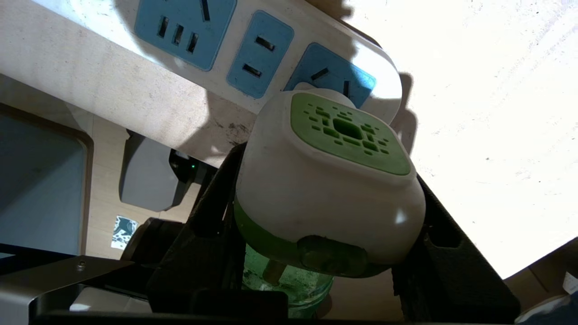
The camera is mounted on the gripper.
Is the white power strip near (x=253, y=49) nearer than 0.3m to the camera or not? yes
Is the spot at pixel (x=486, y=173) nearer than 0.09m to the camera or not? no
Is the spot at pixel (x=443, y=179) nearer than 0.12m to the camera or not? no
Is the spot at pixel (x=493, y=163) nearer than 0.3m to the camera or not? yes
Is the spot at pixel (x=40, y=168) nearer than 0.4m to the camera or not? no
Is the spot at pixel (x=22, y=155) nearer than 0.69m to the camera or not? no
